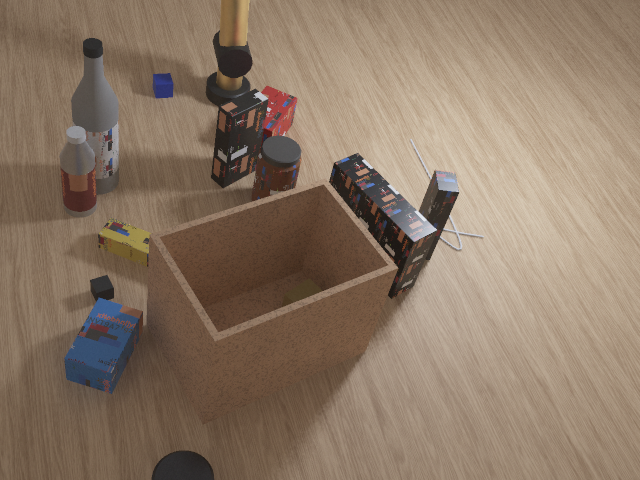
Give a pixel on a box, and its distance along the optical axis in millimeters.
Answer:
(385, 218), 1340 millimeters

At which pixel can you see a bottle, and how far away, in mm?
(78, 174), 1335 mm

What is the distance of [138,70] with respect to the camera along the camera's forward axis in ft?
5.605

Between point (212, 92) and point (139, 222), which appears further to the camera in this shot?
point (212, 92)

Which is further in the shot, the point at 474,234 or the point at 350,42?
the point at 350,42

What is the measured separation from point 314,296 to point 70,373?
38.7 cm

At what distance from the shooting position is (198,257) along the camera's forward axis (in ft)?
3.991

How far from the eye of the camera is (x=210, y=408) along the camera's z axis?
1166 millimetres

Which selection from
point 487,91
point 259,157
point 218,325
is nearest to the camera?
point 218,325

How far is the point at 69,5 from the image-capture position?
1.817 meters

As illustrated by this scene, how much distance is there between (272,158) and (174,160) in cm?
24.7

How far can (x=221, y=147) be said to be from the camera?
57.45 inches

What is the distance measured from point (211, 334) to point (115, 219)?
0.430 metres

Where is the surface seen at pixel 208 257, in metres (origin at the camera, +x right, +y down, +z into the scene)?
(-0.171, 0.027, 1.231)

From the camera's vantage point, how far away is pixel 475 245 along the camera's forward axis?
1.543 m

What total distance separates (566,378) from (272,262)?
1.770ft

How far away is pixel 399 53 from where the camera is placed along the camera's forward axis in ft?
6.318

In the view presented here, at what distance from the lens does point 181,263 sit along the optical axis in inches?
47.38

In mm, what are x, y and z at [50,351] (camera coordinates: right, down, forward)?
(-412, 171, 1228)
